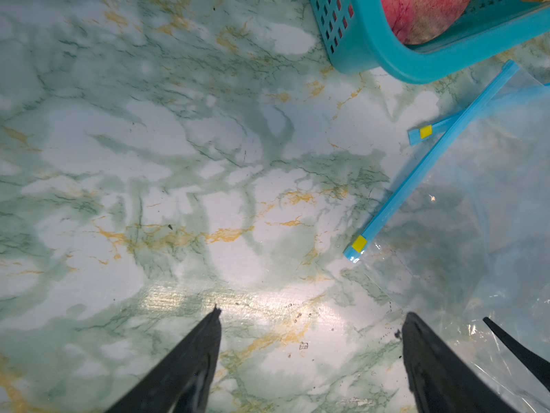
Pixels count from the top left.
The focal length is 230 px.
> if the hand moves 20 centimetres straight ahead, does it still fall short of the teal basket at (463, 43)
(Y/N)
N
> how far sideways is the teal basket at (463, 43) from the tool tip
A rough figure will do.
9 centimetres right
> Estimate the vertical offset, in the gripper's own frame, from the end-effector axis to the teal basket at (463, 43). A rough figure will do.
10 centimetres up
